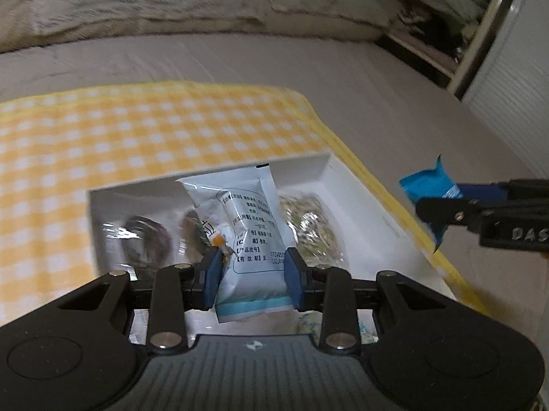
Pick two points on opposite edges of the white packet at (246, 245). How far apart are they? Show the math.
Actual span ≈ 8.1 cm
Edge pixels: (225, 171), (265, 313)
Apparent span = √((265 − 225)² + (313 − 171)²) = 148 px
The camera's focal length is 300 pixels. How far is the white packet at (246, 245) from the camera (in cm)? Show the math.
Depth = focal length × actual span / apparent span = 300 × 8.1 / 148 = 16.4 cm
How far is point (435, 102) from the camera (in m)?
0.90
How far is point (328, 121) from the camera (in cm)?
57.5
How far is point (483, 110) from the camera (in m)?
0.96
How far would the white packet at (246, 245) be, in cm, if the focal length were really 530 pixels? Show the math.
Depth = focal length × actual span / apparent span = 530 × 8.1 / 148 = 29.0 cm
